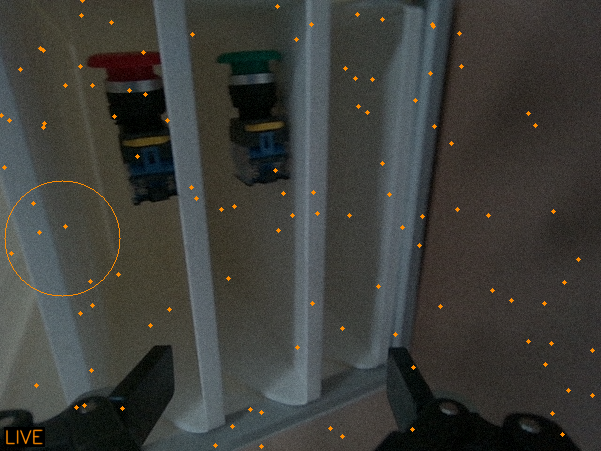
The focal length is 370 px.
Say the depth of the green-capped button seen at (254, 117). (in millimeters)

218 millimetres

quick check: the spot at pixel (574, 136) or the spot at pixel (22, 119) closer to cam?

The spot at pixel (22, 119)

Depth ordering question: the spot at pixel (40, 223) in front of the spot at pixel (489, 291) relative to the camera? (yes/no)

Yes

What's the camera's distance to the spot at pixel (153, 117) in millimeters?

192 millimetres

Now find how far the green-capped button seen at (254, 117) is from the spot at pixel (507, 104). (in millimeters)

138 millimetres

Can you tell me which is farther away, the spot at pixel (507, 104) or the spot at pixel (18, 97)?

The spot at pixel (507, 104)

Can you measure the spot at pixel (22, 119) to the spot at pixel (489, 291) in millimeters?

242 millimetres

